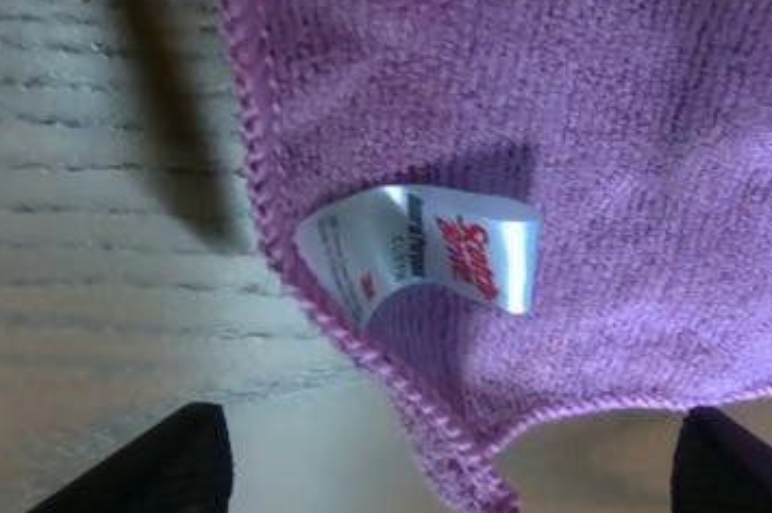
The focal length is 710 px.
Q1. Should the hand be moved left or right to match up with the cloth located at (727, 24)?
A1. Right.

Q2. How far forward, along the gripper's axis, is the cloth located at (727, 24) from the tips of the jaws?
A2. 2.3 cm.

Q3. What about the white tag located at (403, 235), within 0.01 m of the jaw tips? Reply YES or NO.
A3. NO.

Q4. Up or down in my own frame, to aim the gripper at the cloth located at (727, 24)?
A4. Up.

